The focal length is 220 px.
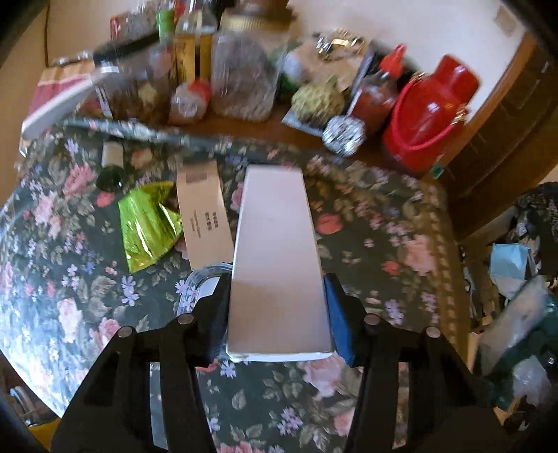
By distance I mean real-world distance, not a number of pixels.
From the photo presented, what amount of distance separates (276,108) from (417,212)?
0.871 ft

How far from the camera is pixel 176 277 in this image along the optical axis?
16.9 centimetres

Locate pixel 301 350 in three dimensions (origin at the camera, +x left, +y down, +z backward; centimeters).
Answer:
(-1.0, 5.6, -8.3)

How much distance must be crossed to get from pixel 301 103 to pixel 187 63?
19.1cm

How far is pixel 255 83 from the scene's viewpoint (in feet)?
0.789

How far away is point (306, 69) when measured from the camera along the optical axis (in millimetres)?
285

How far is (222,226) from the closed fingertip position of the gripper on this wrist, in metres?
0.070

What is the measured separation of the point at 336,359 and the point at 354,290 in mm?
69

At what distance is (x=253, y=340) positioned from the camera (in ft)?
0.282

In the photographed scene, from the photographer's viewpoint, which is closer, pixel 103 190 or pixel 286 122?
pixel 103 190

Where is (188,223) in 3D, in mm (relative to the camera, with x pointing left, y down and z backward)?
(74, -1, -164)

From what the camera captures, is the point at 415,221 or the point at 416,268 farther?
the point at 415,221

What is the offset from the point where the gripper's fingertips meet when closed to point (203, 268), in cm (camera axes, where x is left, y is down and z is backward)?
(6.2, 0.1, -3.4)

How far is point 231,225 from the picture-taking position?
200 millimetres

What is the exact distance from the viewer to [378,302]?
0.619ft

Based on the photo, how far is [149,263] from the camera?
0.159m

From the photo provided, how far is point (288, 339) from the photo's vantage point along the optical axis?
0.285 ft

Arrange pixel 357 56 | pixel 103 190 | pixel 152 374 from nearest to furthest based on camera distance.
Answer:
pixel 152 374, pixel 103 190, pixel 357 56

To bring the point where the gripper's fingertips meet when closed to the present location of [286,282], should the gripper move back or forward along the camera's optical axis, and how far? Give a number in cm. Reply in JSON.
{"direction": "back", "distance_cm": 2.4}

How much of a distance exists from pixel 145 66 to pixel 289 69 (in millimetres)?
227

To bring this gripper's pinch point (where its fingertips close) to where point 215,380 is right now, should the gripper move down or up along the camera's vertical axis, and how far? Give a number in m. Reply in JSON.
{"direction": "down", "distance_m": 0.093}

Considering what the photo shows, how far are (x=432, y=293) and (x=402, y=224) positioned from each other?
0.321 ft

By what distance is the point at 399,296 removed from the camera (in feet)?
0.639

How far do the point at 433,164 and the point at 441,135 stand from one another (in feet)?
0.220

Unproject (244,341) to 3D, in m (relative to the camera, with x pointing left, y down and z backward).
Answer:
(0.016, 0.053, -0.085)

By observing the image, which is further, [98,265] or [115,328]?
[98,265]

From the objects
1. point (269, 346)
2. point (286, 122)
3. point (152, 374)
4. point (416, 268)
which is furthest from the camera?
point (286, 122)
